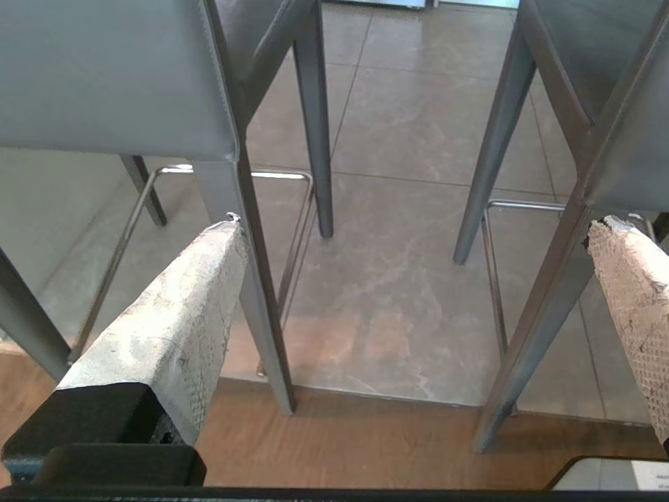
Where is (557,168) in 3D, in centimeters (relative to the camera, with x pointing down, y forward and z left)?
(-22.8, 118.2, -61.1)

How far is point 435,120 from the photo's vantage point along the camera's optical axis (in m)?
1.350

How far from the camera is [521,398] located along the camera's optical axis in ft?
2.515

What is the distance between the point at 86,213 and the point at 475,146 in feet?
3.278

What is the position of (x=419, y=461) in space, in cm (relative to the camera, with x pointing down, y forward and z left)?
(33.7, 70.5, -13.6)

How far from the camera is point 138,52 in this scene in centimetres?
31.3

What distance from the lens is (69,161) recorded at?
3.304 ft

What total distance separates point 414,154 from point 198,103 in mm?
970

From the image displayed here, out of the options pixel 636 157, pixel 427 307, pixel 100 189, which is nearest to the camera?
pixel 636 157

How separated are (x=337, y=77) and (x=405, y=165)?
0.520m

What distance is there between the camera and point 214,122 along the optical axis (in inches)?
13.84

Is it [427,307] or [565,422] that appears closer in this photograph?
[565,422]

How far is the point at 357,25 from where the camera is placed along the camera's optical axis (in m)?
1.805

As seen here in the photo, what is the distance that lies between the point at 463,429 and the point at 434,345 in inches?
6.42

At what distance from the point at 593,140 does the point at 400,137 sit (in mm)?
990

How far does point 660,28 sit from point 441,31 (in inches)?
67.34

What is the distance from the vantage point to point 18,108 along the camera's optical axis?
1.187ft

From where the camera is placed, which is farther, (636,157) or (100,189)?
(100,189)

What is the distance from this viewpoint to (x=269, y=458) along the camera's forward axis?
722mm

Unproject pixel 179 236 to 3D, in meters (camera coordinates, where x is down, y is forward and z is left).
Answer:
(-0.034, 1.050, 0.344)

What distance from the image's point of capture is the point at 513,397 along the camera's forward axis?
0.577m

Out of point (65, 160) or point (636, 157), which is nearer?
point (636, 157)

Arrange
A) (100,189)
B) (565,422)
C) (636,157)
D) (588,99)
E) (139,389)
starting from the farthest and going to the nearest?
(100,189)
(565,422)
(588,99)
(636,157)
(139,389)
